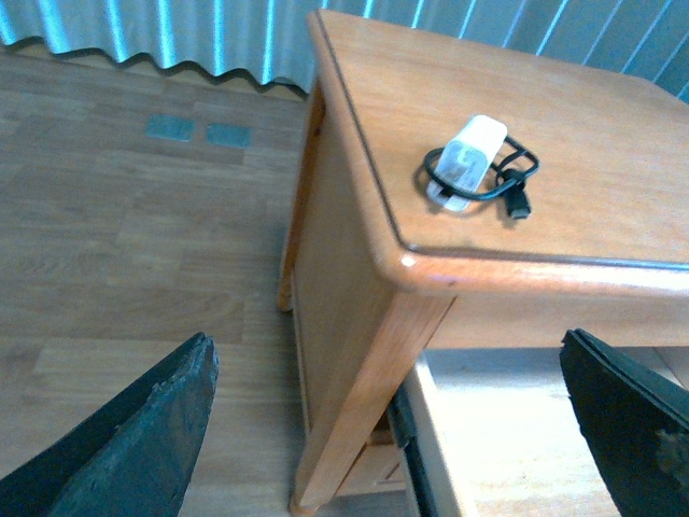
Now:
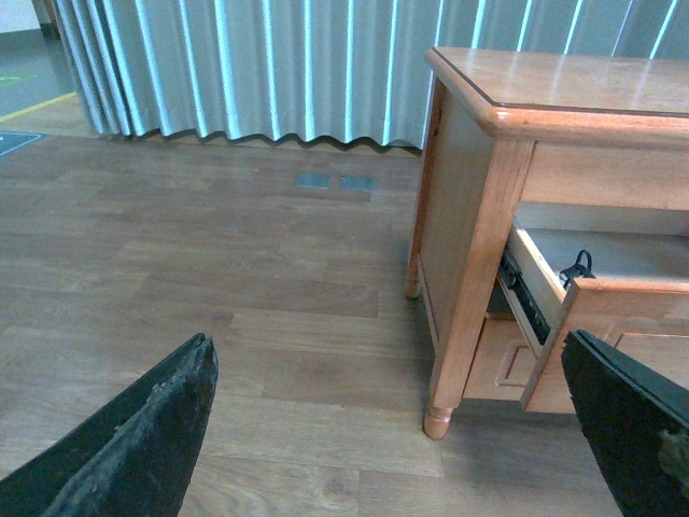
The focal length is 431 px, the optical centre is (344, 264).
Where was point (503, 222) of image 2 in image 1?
[398, 370]
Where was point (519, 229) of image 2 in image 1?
[420, 369]
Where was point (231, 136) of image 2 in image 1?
[54, 48]
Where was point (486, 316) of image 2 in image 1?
[366, 442]
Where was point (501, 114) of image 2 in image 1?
[410, 265]
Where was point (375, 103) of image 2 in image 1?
[252, 29]
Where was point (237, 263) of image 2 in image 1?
[53, 260]
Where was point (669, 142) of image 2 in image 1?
[637, 297]
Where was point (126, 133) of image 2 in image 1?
out of view
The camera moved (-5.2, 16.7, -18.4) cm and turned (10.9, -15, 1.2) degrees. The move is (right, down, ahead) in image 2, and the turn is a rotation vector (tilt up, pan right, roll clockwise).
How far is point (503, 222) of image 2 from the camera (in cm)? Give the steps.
Same point in image 1: (398, 370)
Lens distortion: small
Corrected for the turn = (398, 370) rotated by (-10.9, 15, -1.2) degrees = (532, 472)
Parallax in y = 472 - 222 = 250 px
Pixels from centre = 472 - 264 = 208 px
Depth = (focal length * move down - pixels from centre * move ahead) / parallax = (431 * 16.7 - 208 * (-18.4)) / 250 = (7197.7 - (-3827.2)) / 250 = 11024.9 / 250 = 44.1 cm
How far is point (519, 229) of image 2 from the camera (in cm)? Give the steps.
Same point in image 1: (420, 369)
Lens distortion: small
Corrected for the turn = (420, 369) rotated by (-10.9, 15, -1.2) degrees = (560, 473)
Parallax in y = 473 - 229 = 244 px
Pixels from centre = 473 - 264 = 209 px
Depth = (focal length * move down - pixels from centre * move ahead) / parallax = (431 * 16.7 - 209 * (-18.4)) / 244 = (7197.7 - (-3845.6)) / 244 = 11043.3 / 244 = 45.3 cm
